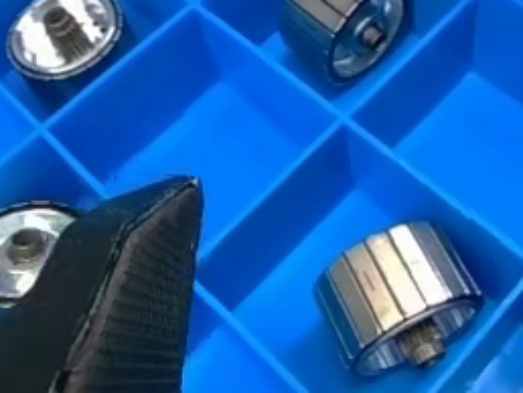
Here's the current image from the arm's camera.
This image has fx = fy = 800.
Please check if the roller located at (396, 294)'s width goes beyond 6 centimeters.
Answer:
no
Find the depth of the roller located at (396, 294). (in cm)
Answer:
Somewhere near 17.2 centimeters.
